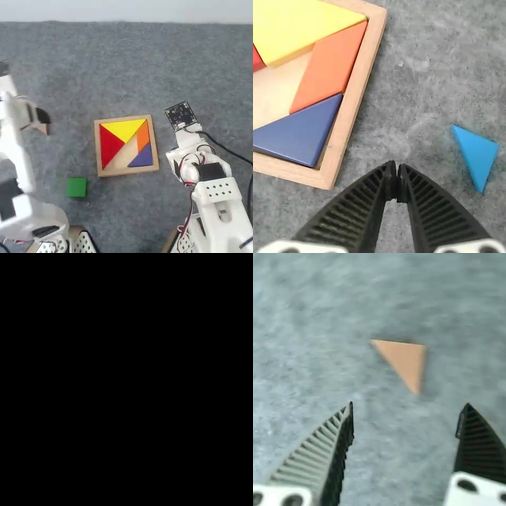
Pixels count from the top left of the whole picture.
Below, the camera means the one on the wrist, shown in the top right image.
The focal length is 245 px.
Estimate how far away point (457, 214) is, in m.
0.093
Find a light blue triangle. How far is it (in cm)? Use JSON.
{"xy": [476, 155], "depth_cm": 16.4}
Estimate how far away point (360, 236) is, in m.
0.081
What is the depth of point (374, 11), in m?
0.160
